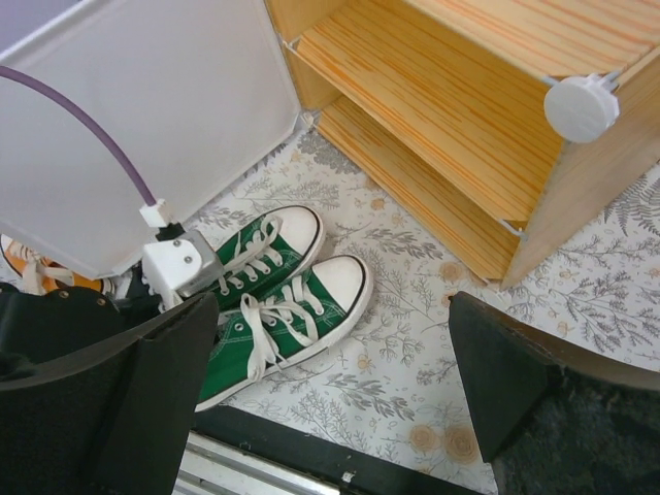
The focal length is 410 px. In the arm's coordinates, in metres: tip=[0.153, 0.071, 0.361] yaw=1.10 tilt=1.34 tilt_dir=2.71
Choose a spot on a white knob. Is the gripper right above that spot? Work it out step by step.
White knob: at (581, 105)
Going straight down, the gripper lands at: (396, 404)
Gap right in the image ≈ 0.122 m
Gap up in the image ≈ 0.107 m
Image right, in the arm's axes = (cos(yaw), sin(yaw)) = (cos(1.10), sin(1.10)) = (0.454, 0.891)
Image up, in the arm's axes = (-sin(yaw), cos(yaw)) = (-0.891, 0.454)
Move = gap right × image right + gap up × image up = 0.122 × (0.454, 0.891) + 0.107 × (-0.891, 0.454) = (-0.040, 0.157) m
Goal = tip + move = (0.153, 0.071) + (-0.040, 0.157) = (0.113, 0.228) m
Distance to move = √((-0.040)² + 0.157²) = 0.162 m
Lined up (within 0.02 m)? 0.162 ≥ 0.02, so no
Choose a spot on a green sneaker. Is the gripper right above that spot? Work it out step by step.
Green sneaker: at (305, 314)
Going straight down, the gripper lands at: (396, 404)
Gap right in the image ≈ -0.084 m
Gap up in the image ≈ 0.083 m
Image right, in the arm's axes = (cos(yaw), sin(yaw)) = (cos(1.10), sin(1.10)) = (0.454, 0.891)
Image up, in the arm's axes = (-sin(yaw), cos(yaw)) = (-0.891, 0.454)
Move = gap right × image right + gap up × image up = -0.084 × (0.454, 0.891) + 0.083 × (-0.891, 0.454) = (-0.112, -0.037) m
Goal = tip + move = (0.153, 0.071) + (-0.112, -0.037) = (0.041, 0.034) m
Distance to move = √((-0.112)² + (-0.037)²) = 0.118 m
Lined up (within 0.02 m)? 0.118 ≥ 0.02, so no
